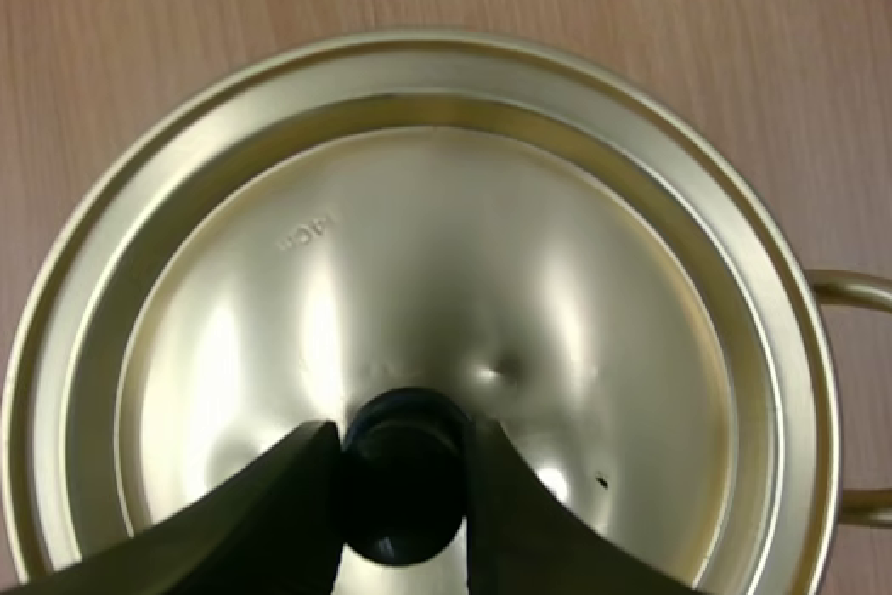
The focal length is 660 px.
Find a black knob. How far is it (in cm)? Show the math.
Location: (403, 456)
Endpoints: (400, 567), (404, 390)
Size in the image = √((404 - 400)² + (567 - 390)²) = 177 px
True size ≈ 3.3 cm
Distance from the camera = focal length × true size / size in the image = 660 × 3.3 / 177 = 12.3 cm
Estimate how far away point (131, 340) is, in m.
0.15
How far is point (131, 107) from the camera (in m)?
0.22
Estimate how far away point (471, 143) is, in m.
0.15
